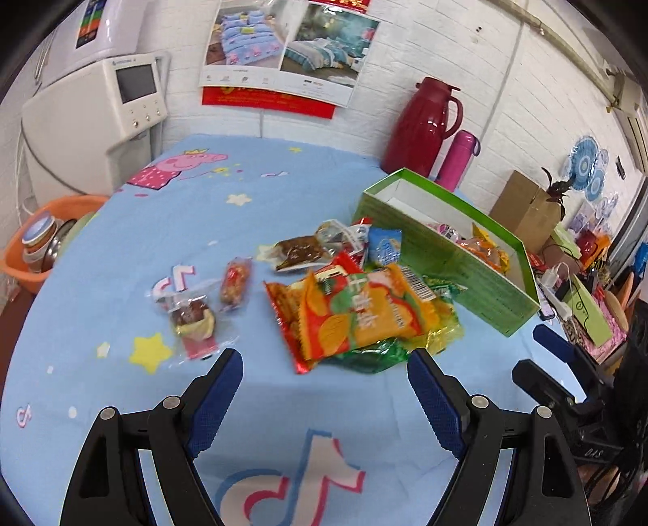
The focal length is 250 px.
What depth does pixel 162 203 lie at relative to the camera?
0.985ft

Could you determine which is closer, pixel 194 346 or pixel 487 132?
pixel 194 346

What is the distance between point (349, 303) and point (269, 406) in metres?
0.100

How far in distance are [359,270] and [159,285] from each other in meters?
0.200

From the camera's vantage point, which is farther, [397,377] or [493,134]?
[493,134]

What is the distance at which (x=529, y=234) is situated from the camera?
0.695m

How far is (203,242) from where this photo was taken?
26.5cm

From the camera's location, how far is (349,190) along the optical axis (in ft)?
1.471

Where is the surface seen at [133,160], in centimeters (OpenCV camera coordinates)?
(-51.0, -33.3, 45.6)

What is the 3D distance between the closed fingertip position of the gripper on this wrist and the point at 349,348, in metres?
0.045

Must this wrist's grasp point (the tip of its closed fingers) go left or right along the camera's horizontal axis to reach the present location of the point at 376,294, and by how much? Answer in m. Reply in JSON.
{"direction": "right", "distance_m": 0.040}

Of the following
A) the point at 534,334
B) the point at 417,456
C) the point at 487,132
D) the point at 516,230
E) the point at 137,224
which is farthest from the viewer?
the point at 516,230

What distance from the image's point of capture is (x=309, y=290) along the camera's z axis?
19.4 centimetres

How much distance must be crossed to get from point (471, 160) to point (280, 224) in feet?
2.330

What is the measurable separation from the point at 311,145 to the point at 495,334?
0.628 metres

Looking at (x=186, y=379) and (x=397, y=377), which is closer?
(x=186, y=379)

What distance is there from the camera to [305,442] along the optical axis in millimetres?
154

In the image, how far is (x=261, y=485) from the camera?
0.408ft

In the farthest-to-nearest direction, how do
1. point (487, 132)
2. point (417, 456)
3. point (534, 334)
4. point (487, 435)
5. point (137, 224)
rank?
1. point (487, 132)
2. point (137, 224)
3. point (534, 334)
4. point (417, 456)
5. point (487, 435)

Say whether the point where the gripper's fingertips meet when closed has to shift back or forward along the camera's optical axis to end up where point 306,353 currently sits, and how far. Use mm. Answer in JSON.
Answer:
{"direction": "forward", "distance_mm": 37}

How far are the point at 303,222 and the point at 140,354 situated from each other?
0.259 metres

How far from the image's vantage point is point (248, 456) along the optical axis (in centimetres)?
13.7

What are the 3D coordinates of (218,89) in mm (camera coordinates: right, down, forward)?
(-279, -511, 459)

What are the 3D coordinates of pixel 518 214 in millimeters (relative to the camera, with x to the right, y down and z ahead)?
(688, -251, 667)

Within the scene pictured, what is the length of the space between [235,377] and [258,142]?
63.3cm

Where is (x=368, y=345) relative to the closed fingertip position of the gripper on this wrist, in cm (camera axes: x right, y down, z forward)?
(3.3, 1.0, 5.0)

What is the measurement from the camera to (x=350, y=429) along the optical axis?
0.168 meters
